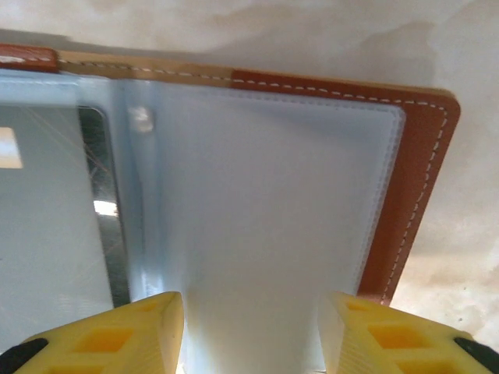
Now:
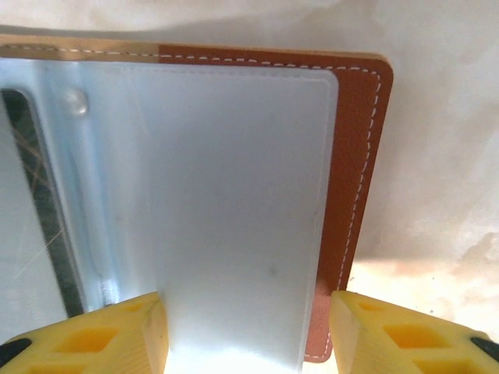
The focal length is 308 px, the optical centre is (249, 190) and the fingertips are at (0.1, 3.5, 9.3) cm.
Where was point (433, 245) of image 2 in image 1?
[468, 257]
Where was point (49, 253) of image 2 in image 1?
[106, 262]
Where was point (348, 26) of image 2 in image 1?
[403, 52]
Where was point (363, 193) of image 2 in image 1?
[416, 221]
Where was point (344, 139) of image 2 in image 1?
[403, 169]
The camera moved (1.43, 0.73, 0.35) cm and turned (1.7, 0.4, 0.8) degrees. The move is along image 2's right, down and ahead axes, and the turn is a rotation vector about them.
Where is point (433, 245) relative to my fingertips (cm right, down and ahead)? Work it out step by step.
In image 1: (468, 257)
Lens distortion: small
Without the rotation = (468, 257) rotated by (-1.7, -0.4, -0.8) degrees = (467, 263)
Parallax in x = 467 - 433 = 34 px
Pixels from centre = 467 - 249 = 218 px
Depth = (focal length * move right - pixels from centre * move ahead) / parallax = (308 * 1.43 - 218 * 0.35) / 34 = (440.44 - 76.3) / 34 = 364.14 / 34 = 10.7 cm
Right of the camera = (x - centre x) * depth / focal length = (433 - 249) * 10.7 / 308 = 6.4 cm
Down from the camera = (y - centre y) * depth / focal length = (245 - 190) * 10.7 / 308 = 1.9 cm
From the fingertips = (right, down, depth) - fingertips = (6.4, 1.9, 10.7) - (0.1, 3.5, 9.3) = (6.3, -1.6, 1.4) cm
Is that point where the fingertips would close? no
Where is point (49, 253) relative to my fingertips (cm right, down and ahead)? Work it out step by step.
In image 1: (106, 262)
Lens distortion: small
Without the rotation = (106, 262) rotated by (-1.7, -0.4, -0.8) degrees = (103, 274)
Parallax in x = 103 - 49 = 54 px
Pixels from centre = 103 - 249 = -146 px
Depth = (focal length * move right - pixels from centre * move ahead) / parallax = (308 * 1.43 - (-146) * 0.35) / 54 = (440.44 - (-51.1)) / 54 = 491.54 / 54 = 9.1 cm
Right of the camera = (x - centre x) * depth / focal length = (49 - 249) * 9.1 / 308 = -5.9 cm
Down from the camera = (y - centre y) * depth / focal length = (253 - 190) * 9.1 / 308 = 1.9 cm
From the fingertips = (right, down, depth) - fingertips = (-5.9, 1.9, 9.1) - (0.1, 3.5, 9.3) = (-6.0, -1.6, -0.2) cm
Is that point where the fingertips would close? no
